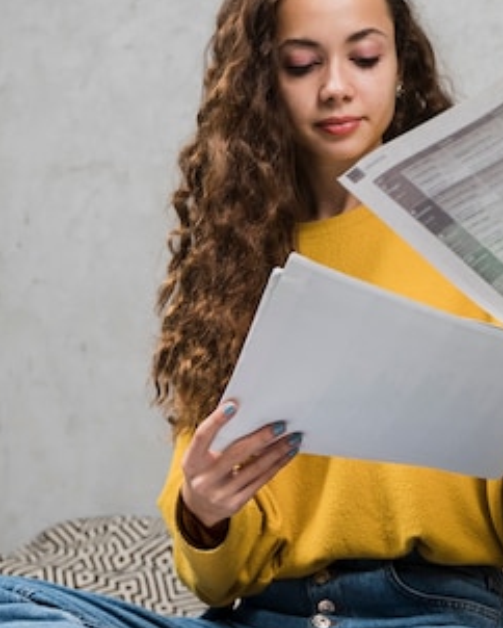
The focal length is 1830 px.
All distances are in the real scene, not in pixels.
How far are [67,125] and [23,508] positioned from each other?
661mm

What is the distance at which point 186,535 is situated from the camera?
147cm

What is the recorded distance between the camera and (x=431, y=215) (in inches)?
49.3

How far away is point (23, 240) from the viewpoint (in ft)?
10.4

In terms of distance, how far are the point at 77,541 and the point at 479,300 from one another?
1.73 metres

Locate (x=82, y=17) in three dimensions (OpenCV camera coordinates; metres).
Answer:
(-0.29, -0.51, 3.16)

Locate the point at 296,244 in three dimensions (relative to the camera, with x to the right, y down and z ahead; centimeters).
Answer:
(4, -6, 162)

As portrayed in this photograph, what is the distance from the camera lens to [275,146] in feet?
5.24

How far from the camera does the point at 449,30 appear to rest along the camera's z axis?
117 inches

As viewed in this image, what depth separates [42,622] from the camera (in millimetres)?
1504

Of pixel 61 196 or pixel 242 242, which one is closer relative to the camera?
pixel 242 242

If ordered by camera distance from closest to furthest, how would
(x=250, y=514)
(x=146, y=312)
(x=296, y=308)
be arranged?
(x=296, y=308) < (x=250, y=514) < (x=146, y=312)

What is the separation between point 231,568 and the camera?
1.49 meters

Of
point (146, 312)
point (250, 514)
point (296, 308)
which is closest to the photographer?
point (296, 308)

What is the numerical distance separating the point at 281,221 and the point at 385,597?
34cm

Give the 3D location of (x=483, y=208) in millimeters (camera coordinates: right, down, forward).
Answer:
(160, -72, 1259)

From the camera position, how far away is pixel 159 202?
10.3 feet

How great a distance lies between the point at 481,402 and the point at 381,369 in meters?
0.09

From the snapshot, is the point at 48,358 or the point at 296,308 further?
the point at 48,358

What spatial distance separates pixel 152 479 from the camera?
3109 mm

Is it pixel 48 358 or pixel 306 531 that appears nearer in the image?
pixel 306 531

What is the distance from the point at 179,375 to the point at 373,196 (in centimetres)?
41

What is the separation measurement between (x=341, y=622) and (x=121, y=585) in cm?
124
